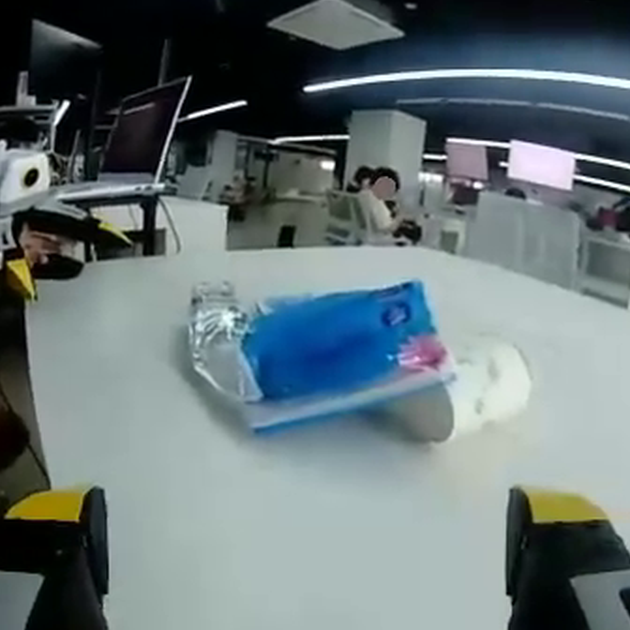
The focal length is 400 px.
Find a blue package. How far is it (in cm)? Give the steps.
Location: (334, 342)
Endpoints: (245, 358), (434, 326)
Apparent size = √((434 - 245)² + (358 - 326)²) = 192 px
True size ≈ 12.5 cm
Depth = focal length · true size / apparent size = 400 · 12.5 / 192 = 26.0 cm
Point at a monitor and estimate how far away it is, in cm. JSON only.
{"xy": [535, 164], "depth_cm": 286.7}
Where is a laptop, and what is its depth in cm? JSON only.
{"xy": [143, 130], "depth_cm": 78.4}
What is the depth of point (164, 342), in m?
0.40
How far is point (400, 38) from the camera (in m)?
3.23
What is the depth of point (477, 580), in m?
0.15
